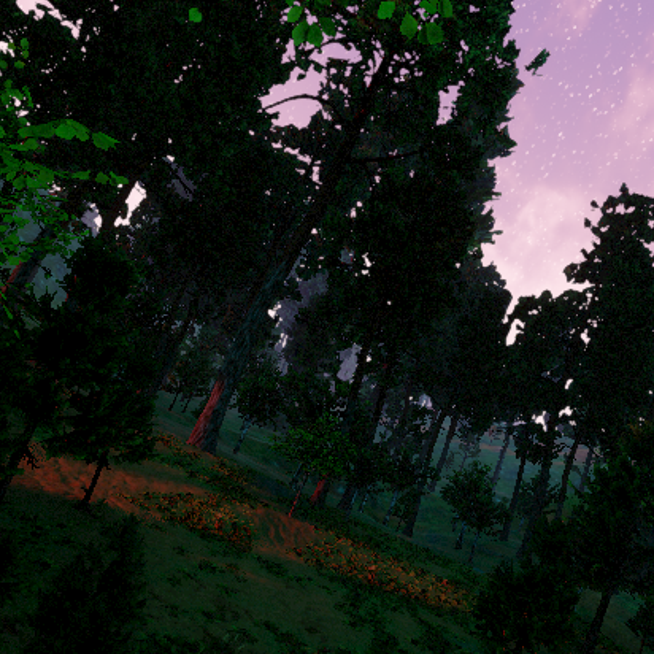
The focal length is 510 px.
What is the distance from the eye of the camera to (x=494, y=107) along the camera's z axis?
37.3 metres

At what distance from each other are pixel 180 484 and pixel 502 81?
34364 millimetres

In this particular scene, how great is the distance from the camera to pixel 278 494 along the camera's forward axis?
30464 millimetres

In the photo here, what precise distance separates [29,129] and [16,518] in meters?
14.7

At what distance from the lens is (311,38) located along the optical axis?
7393 mm

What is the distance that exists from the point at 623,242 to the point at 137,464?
46.5m

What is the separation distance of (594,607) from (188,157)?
4375 cm

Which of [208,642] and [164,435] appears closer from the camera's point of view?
[208,642]

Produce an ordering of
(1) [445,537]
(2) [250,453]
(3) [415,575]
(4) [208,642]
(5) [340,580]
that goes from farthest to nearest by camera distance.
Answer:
1. (2) [250,453]
2. (1) [445,537]
3. (3) [415,575]
4. (5) [340,580]
5. (4) [208,642]

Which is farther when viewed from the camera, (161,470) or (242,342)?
(242,342)

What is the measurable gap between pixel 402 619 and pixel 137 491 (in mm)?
13031

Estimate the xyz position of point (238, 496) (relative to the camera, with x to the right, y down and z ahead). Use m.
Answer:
(-4.61, 8.97, 26.35)

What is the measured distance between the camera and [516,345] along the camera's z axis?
52074 millimetres

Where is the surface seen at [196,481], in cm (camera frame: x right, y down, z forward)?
(-687, 825, 2657)

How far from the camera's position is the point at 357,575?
917 inches

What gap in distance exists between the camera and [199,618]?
13.8m

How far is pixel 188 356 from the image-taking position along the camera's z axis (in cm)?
4946

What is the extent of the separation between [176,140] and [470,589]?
34.9m

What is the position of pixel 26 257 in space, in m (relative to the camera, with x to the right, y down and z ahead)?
(-7.57, -1.67, 13.38)

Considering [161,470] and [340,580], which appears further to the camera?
[161,470]

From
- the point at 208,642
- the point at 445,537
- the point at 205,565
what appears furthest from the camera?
the point at 445,537

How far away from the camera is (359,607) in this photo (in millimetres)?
19007

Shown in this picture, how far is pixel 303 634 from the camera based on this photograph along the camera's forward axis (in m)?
15.2
